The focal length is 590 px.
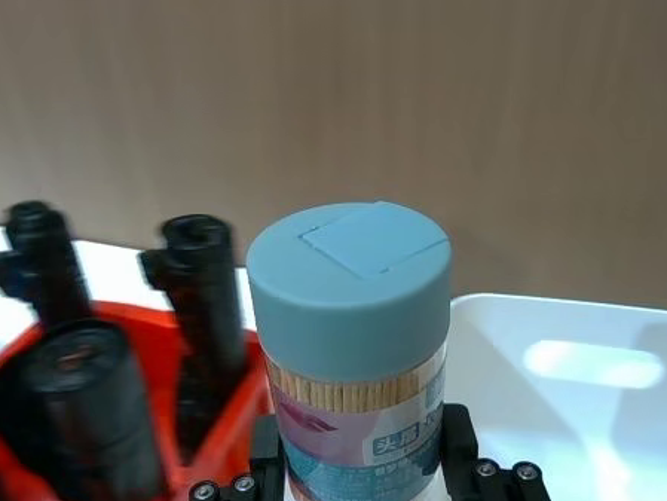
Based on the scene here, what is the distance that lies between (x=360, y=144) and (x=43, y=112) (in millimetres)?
320

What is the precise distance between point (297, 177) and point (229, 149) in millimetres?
67

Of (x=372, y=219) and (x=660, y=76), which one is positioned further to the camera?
(x=660, y=76)

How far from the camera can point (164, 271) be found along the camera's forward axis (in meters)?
0.32

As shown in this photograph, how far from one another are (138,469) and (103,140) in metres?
0.39

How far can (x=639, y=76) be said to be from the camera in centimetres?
38.2

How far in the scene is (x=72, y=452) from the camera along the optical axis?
0.794 feet

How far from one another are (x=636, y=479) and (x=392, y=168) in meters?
0.28

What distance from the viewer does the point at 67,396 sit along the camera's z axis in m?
0.23

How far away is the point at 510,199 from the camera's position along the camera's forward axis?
1.506ft

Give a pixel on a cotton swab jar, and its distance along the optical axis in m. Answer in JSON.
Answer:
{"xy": [348, 341], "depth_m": 0.110}

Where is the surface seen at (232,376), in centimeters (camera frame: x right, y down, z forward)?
(-6.1, 7.7, 35.7)

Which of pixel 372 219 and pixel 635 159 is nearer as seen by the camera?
pixel 372 219

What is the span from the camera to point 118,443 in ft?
0.82

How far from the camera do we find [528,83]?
0.41 m

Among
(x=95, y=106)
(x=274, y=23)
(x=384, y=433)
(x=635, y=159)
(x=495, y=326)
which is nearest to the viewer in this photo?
(x=384, y=433)

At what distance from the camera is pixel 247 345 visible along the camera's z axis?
1.211 ft

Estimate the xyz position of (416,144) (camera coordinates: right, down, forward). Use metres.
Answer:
(0.066, -0.083, 0.461)
